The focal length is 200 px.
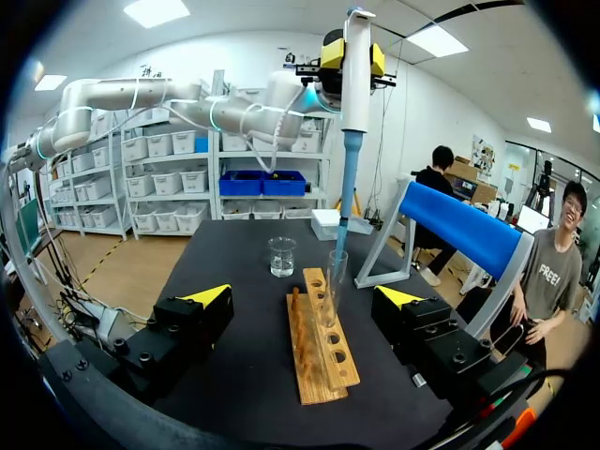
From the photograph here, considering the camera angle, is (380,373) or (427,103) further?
(427,103)

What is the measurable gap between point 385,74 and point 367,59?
106 millimetres

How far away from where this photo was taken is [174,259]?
162.3 cm

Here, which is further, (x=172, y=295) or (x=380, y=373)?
(x=172, y=295)

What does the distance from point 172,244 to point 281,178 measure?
1.45m

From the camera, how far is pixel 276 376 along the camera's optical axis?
0.23 metres

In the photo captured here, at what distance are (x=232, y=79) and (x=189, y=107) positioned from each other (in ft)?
6.46

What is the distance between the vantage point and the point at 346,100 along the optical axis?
146 millimetres

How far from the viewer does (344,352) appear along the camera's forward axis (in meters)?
0.21

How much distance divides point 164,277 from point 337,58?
1882 mm

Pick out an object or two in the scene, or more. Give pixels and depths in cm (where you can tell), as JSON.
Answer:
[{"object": "clear test tube", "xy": [335, 274]}, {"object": "rack", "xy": [323, 347], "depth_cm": 21.7}]

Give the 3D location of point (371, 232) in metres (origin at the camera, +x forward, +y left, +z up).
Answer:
(0.701, -0.250, -0.050)

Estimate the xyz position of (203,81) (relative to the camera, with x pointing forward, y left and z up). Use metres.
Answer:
(1.491, 1.041, 1.441)

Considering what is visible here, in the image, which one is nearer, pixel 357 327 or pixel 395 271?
pixel 357 327

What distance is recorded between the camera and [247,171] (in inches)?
89.97

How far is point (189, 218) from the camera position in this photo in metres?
1.80

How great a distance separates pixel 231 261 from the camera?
20.40 inches

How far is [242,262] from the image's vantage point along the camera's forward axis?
519 mm
